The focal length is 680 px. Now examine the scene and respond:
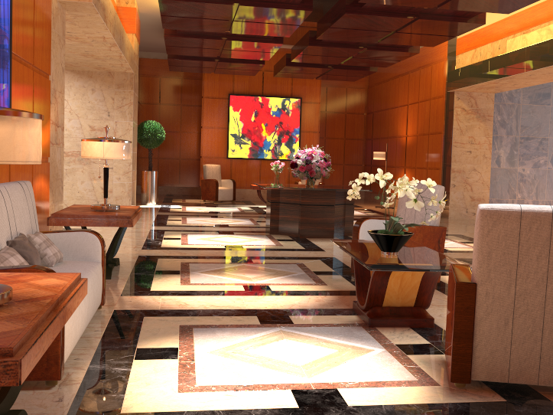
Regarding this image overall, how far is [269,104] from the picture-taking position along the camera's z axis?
1838 cm

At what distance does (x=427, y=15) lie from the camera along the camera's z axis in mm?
9895

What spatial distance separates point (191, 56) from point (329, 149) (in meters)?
7.01

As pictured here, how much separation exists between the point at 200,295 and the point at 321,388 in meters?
2.39

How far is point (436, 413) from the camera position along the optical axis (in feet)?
10.2

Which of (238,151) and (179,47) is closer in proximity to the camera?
(179,47)

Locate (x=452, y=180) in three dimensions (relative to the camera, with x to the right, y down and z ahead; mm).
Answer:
(3774, -582, 14385)

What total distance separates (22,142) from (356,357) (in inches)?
95.2

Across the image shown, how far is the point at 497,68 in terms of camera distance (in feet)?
39.6

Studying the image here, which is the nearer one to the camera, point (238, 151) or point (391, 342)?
point (391, 342)

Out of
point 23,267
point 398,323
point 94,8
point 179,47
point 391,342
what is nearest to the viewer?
point 23,267

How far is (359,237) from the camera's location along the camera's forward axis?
662 centimetres

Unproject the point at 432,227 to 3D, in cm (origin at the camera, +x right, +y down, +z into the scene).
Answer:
(145, 18, 624)

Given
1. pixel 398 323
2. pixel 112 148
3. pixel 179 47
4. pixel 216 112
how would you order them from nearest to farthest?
pixel 398 323
pixel 112 148
pixel 179 47
pixel 216 112

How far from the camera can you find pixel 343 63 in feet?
48.1

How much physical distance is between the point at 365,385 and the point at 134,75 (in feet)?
36.3

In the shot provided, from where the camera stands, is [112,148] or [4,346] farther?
[112,148]

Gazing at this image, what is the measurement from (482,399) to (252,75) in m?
14.8

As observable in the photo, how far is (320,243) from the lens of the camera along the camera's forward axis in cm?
950

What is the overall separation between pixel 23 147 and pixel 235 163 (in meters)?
16.2

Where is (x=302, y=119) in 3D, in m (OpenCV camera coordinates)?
(0.72, -2.43, 18.61)

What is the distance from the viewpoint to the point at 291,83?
1851cm

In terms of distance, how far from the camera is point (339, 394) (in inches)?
131
